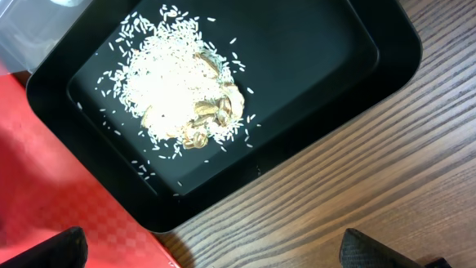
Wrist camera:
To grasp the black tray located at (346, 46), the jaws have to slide right.
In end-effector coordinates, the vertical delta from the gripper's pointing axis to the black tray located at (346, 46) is 5 cm up.
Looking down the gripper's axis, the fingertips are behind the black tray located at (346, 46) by 15 cm.
